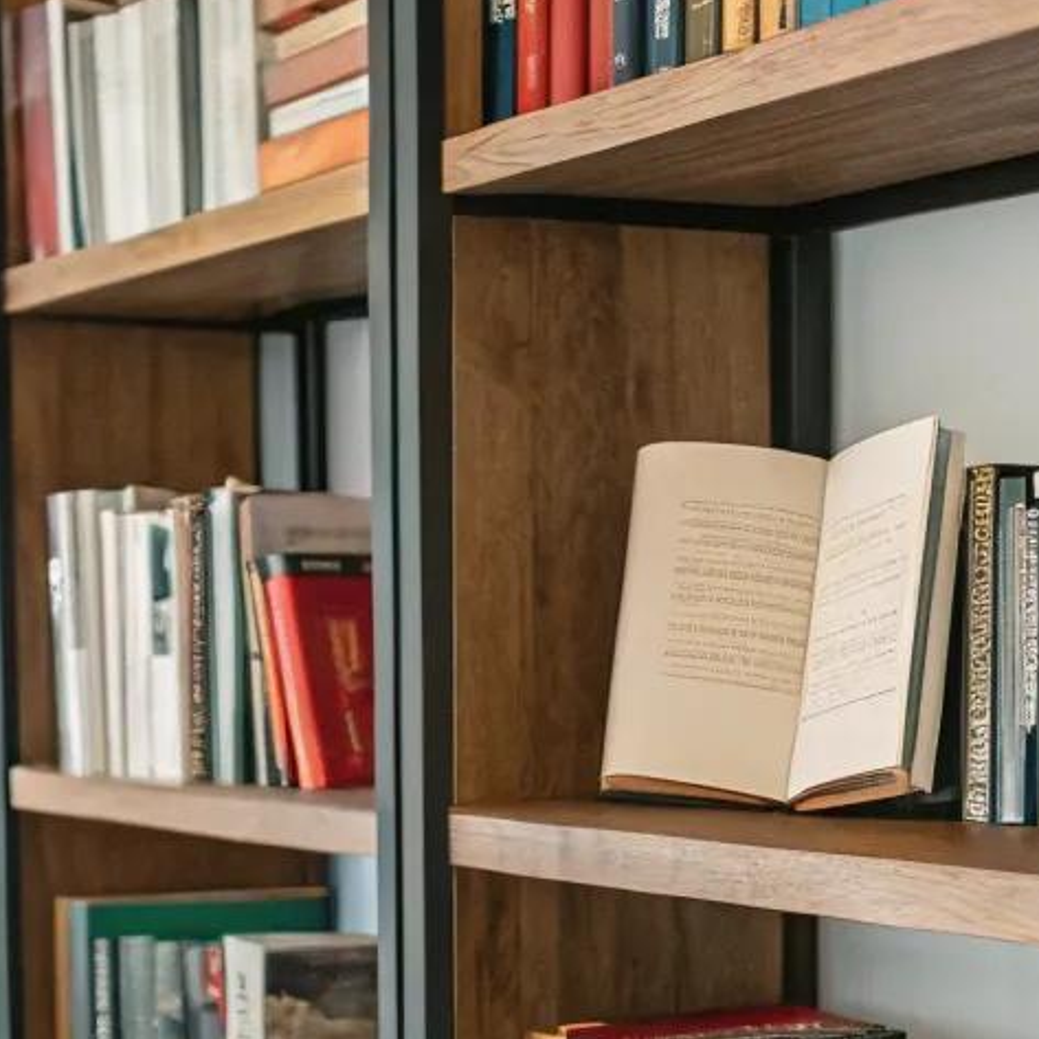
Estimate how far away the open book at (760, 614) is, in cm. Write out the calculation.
Endpoints: (782, 450), (782, 807)
Physical size ~ 20.6 cm
Size in the image = 807 - 450 = 357 px
Focal length ~ 2660 px
Depth = focal length * physical size / size in the image = 2660 * 20.6 / 357 = 153.5 cm
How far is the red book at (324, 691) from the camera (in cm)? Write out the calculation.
Endpoints: (317, 562), (321, 792)
Physical size ~ 16.4 cm
Size in the image = sqrt((321 - 317)**2 + (792 - 562)**2) = 230 px
Depth = focal length * physical size / size in the image = 2660 * 16.4 / 230 = 189.7 cm
